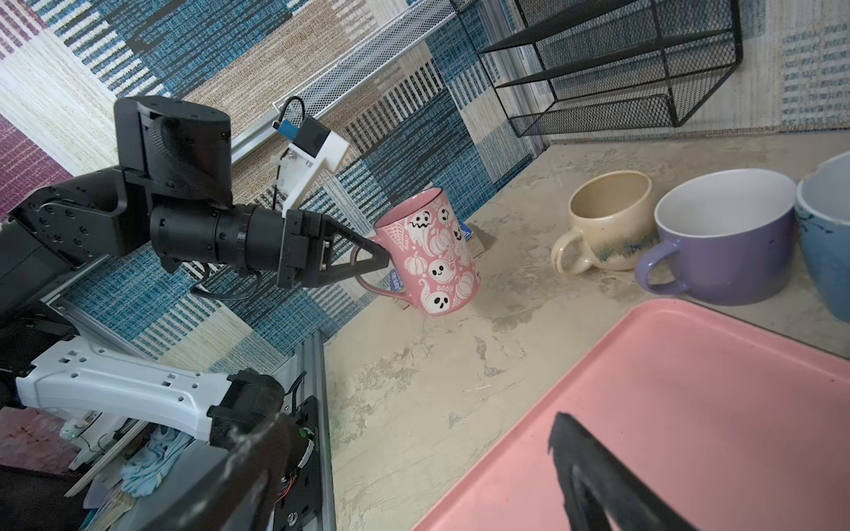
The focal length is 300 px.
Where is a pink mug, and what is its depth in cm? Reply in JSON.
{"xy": [417, 231], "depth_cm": 29.8}
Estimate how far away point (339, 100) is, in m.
0.545
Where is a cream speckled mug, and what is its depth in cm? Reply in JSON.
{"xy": [612, 233], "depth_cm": 31.9}
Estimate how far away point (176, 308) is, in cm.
62.8
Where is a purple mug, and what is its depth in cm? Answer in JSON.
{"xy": [724, 218], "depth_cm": 29.2}
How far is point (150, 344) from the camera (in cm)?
63.1
